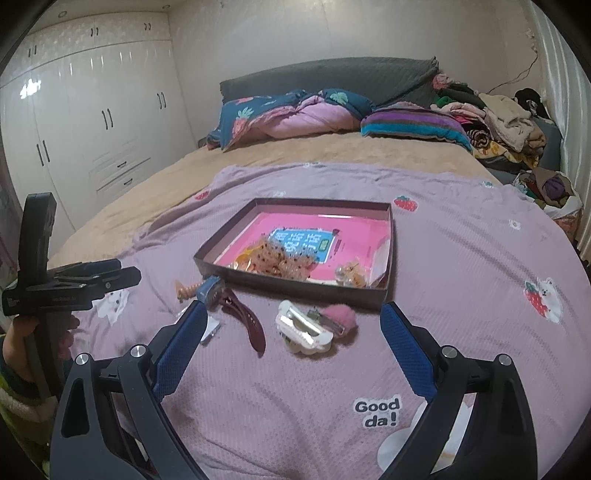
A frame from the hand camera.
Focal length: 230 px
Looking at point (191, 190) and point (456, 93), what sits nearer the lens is point (191, 190).
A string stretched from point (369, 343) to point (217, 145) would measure 66.6 in.
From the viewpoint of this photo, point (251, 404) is 7.4 in away.
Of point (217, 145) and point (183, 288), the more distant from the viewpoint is point (217, 145).
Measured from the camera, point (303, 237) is 16.3 in away.
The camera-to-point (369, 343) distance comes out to 9.0 in.
